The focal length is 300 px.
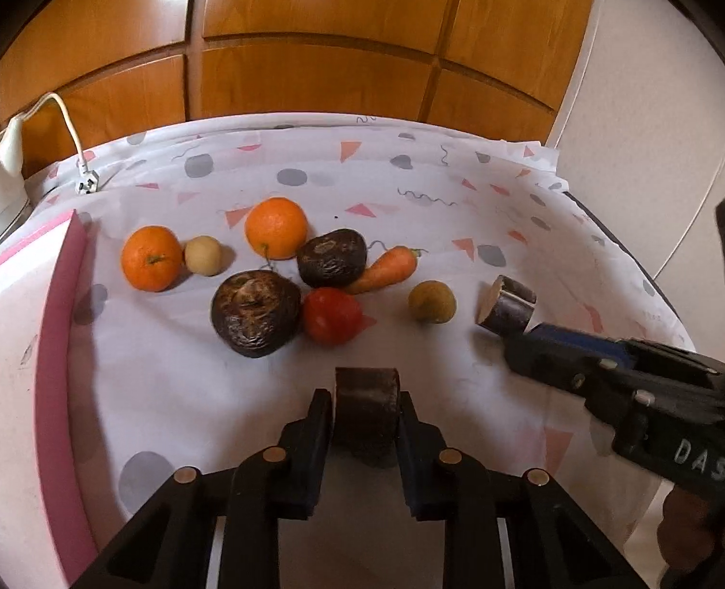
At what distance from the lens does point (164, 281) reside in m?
0.14

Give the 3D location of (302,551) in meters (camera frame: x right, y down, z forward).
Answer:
(-0.022, 0.094, 0.076)

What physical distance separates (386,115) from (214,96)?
28.2cm

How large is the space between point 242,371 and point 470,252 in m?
0.20

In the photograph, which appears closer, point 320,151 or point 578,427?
point 578,427

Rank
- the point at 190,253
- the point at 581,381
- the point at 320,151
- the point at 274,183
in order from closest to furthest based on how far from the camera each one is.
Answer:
the point at 581,381 < the point at 190,253 < the point at 274,183 < the point at 320,151

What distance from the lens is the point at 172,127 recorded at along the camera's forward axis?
0.975 ft

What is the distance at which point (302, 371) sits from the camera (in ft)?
0.43

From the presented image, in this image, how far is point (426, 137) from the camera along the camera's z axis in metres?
0.44

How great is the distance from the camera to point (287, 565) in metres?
0.07

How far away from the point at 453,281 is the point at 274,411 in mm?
149

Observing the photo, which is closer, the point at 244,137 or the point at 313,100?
the point at 244,137

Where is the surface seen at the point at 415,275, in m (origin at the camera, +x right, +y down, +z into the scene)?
(0.036, -0.014, 0.202)

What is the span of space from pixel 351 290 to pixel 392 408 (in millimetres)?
89

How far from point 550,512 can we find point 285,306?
12.8 cm

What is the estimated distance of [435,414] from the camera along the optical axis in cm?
12.9

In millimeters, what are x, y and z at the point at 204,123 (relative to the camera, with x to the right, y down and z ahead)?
(-217, -245, 320)

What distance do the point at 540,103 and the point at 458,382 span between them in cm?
71.0

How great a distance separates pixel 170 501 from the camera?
49 mm

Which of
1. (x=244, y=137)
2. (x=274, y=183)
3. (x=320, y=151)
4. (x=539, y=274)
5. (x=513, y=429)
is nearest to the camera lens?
(x=513, y=429)

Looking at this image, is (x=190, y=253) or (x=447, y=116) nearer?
(x=190, y=253)

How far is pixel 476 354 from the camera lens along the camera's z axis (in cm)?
16.0

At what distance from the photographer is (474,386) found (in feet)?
0.47
